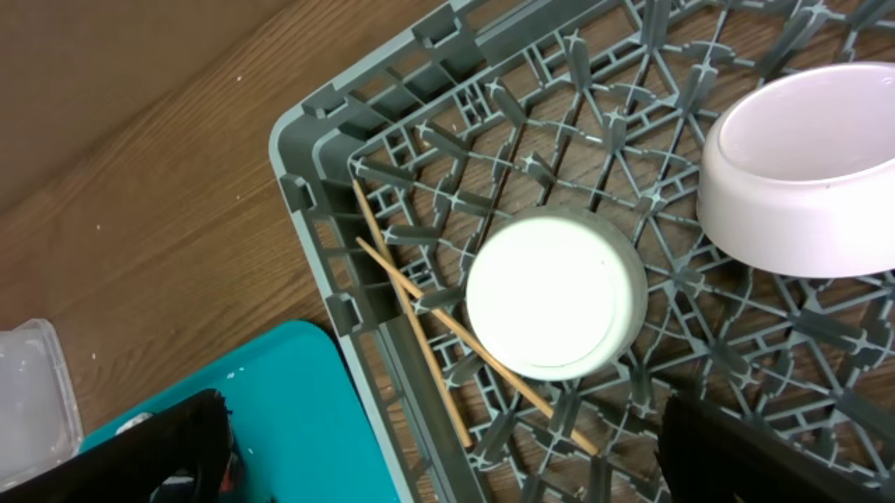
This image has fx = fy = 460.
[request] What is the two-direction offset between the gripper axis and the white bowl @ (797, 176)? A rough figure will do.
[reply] Right 6 in and up 1 in
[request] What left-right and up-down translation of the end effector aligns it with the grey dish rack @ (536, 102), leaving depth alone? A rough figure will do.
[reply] Right 3 in and up 1 in
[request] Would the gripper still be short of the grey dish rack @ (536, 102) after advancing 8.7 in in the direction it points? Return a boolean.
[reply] True
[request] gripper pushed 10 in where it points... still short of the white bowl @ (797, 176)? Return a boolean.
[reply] False
